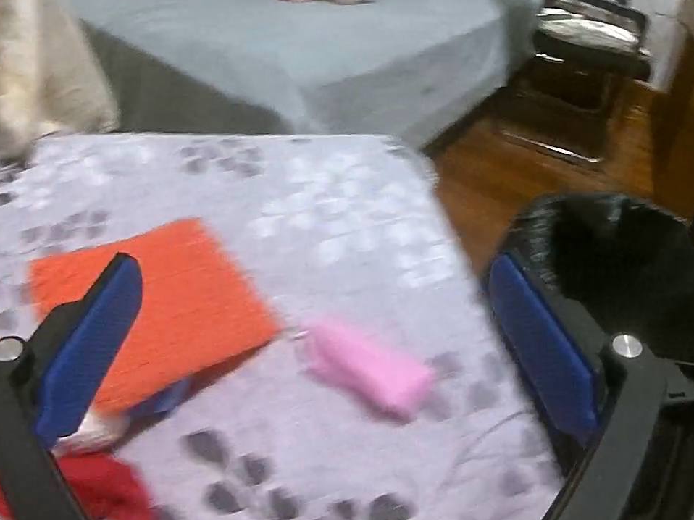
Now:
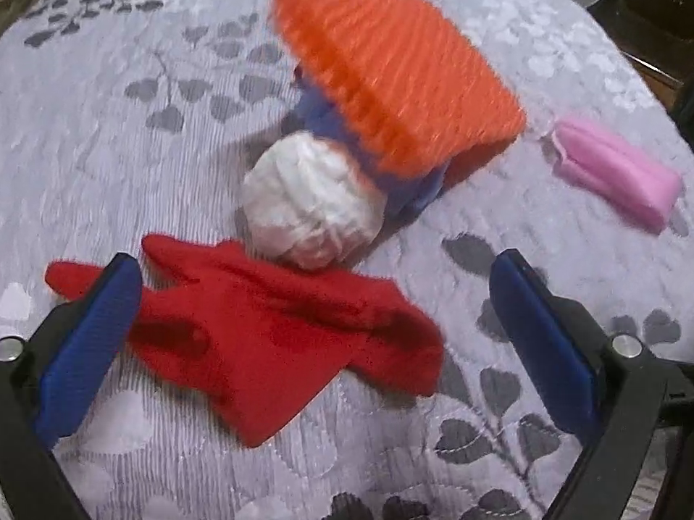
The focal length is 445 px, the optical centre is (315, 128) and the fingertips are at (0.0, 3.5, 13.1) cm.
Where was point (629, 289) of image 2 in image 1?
[359, 476]
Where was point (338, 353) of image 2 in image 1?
[94, 510]
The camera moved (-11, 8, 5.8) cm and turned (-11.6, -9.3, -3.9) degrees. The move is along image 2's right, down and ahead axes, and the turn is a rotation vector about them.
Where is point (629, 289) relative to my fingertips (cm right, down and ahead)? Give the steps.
Match in image 1: (359, 476)
Lens distortion: too large to triangulate
Estimated depth ≈ 17.0 cm
Right of the camera ≈ 15.7 cm
Down from the camera ≈ 8.0 cm
Offset = (right, down, depth) - fingertips = (15.7, 8.0, 17.0) - (0.0, 3.5, 13.1) = (15.7, 4.5, 3.9) cm
Would the fingertips close on that exact spot? no
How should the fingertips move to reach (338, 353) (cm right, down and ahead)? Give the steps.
Match in image 1: (94, 510)
Lens distortion: too large to triangulate
Estimated depth ≈ 14.6 cm
Right of the camera ≈ 0.8 cm
Down from the camera ≈ 8.1 cm
Offset = (right, down, depth) - fingertips = (0.8, 8.1, 14.6) - (0.0, 3.5, 13.1) = (0.8, 4.6, 1.5) cm
Would the fingertips close on that exact spot? no
